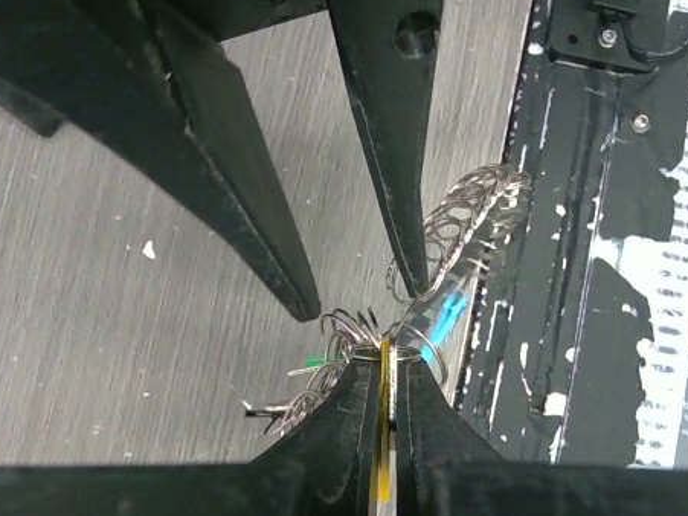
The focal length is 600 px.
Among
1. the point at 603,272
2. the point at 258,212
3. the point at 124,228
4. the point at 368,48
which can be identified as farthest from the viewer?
the point at 124,228

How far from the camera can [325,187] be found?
0.360 meters

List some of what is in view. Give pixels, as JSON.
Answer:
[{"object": "fob", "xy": [438, 318]}]

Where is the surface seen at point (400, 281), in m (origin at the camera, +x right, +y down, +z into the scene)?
(0.033, 0.014, 0.349)

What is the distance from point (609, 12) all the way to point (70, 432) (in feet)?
1.316

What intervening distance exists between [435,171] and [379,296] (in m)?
0.082

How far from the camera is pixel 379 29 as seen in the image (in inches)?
4.01

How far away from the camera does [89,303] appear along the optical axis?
1.168 ft

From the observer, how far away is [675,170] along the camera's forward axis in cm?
34.9

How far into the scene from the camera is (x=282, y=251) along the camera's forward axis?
0.150m

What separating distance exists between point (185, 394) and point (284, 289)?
216 mm

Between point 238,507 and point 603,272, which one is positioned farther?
point 603,272

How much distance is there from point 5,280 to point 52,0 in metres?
0.323

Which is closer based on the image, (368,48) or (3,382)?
(368,48)

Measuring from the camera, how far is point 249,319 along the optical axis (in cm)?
34.9

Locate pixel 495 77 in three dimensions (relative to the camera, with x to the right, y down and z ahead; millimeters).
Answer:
(93, -110, 366)

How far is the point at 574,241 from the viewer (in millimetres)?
346

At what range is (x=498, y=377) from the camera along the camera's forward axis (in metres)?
0.335
